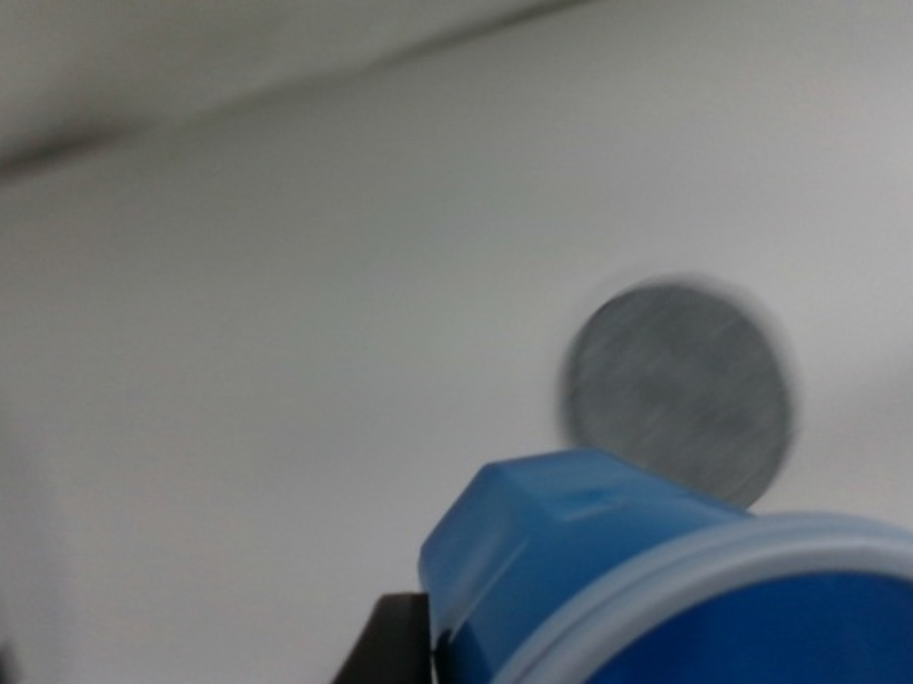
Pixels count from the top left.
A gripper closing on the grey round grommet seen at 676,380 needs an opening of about 0.085 metres.
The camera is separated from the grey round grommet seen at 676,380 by 0.308 metres.
